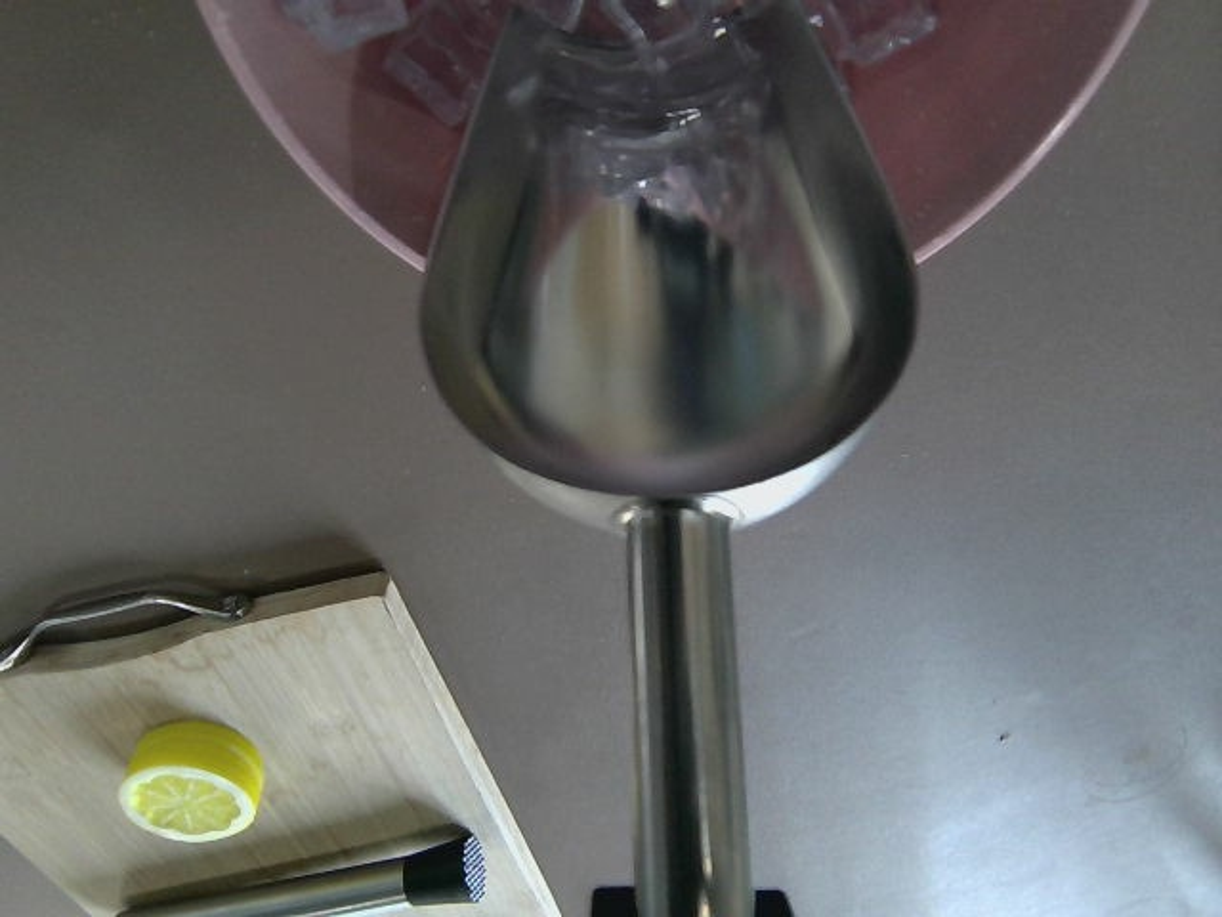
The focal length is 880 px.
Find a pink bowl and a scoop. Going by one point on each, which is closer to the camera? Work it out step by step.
Pink bowl: pixel (965, 109), depth ≈ 23.1 cm
Scoop: pixel (669, 316), depth ≈ 13.8 cm
Comparison: 13.8 < 23.1
Closer: scoop
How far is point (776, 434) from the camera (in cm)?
13.3
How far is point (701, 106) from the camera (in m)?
0.157
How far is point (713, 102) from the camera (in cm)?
15.7
